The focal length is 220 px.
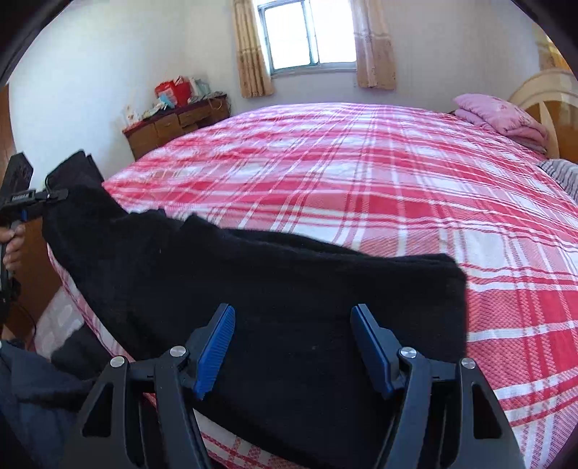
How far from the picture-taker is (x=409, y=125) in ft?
1.81

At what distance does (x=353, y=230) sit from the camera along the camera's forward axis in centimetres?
19.6

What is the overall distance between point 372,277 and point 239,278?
0.292 ft

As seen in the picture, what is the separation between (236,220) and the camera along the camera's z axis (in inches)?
9.72

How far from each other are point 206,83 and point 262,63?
87.3 centimetres

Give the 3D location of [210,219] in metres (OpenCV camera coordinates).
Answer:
(-0.098, -0.036, 0.261)

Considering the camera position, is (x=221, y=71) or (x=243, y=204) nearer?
(x=243, y=204)

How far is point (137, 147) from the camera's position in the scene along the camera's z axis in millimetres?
1697

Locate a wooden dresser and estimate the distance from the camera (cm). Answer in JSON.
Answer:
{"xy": [173, 126], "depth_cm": 166.4}

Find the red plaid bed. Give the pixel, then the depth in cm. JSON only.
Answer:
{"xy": [361, 162], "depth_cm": 32.8}

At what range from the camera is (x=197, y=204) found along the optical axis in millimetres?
301

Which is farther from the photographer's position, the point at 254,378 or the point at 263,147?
the point at 263,147

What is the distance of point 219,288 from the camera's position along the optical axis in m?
0.15

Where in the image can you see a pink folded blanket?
[502, 119]

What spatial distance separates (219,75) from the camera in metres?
2.02

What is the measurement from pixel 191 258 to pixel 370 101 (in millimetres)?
2314

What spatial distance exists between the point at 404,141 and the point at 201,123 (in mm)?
2420

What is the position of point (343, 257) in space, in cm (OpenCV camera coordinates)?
(3.7, 0.6, 14.7)

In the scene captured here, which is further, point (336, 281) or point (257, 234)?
point (257, 234)

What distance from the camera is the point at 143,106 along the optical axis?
65.82 inches
